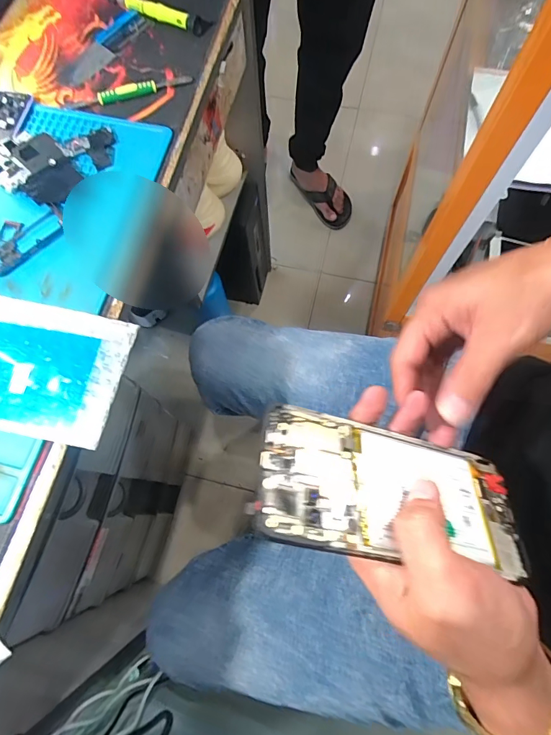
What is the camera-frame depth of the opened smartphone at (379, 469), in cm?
21.8
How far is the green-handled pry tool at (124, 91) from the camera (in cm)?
37.4
